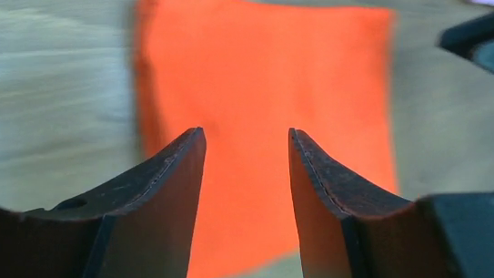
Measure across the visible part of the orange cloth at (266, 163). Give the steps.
Physical size ≈ 19.8 cm
Edges: (263, 4), (268, 261)
Size in pixels = √((268 − 263)² + (261 − 4)²) = 257 px
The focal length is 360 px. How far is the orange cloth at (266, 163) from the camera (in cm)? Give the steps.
Depth = focal length × physical size ÷ size in pixels = 360 × 19.8 ÷ 257 = 27.7 cm
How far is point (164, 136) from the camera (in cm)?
23.3
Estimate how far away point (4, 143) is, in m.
0.192
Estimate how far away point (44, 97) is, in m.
0.203
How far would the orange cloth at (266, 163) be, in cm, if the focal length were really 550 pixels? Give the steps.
Depth = focal length × physical size ÷ size in pixels = 550 × 19.8 ÷ 257 = 42.4 cm
